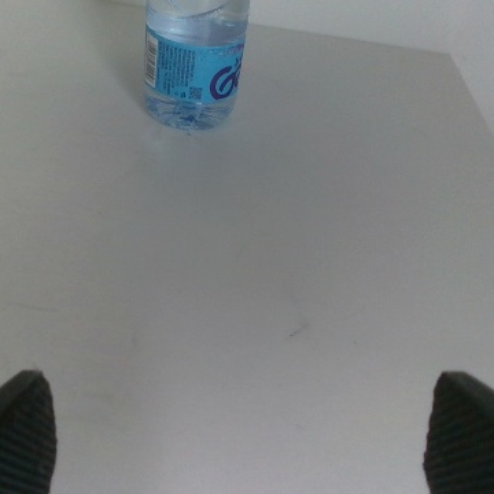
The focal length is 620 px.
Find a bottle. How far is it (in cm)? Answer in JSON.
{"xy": [195, 28], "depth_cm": 37.7}
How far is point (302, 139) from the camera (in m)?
0.449
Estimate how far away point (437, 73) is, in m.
0.583
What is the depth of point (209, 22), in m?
0.377
